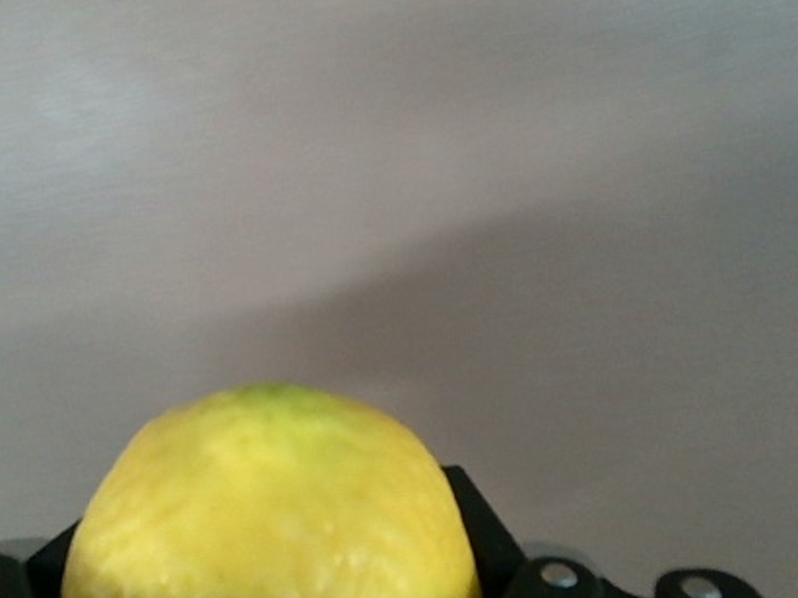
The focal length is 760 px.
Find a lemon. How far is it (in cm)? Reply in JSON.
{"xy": [270, 540], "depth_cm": 9.5}
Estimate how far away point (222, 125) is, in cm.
21.3
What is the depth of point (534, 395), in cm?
22.9
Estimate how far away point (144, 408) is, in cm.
22.8
